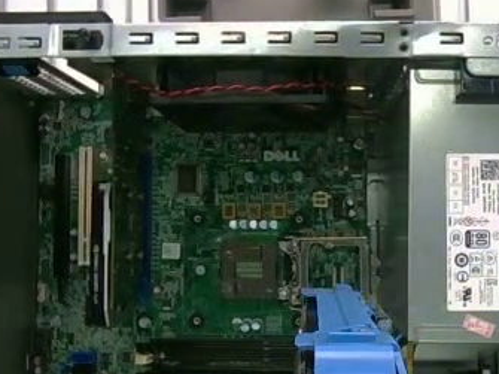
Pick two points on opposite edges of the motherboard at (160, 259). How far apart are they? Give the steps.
True size: about 24.4 cm
Opposite edges: (39, 258), (371, 263)
Size in the image = sqrt((371 - 39)^2 + (263 - 258)^2) = 332 px
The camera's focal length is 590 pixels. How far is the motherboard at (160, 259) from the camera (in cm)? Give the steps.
Depth = focal length * true size / size in the image = 590 * 24.4 / 332 = 43.4 cm
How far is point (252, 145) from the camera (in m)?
0.43
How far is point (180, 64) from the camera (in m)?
0.29
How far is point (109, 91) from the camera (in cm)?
36.8
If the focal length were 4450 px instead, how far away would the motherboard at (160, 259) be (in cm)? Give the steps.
Depth = focal length * true size / size in the image = 4450 * 24.4 / 332 = 327.0 cm
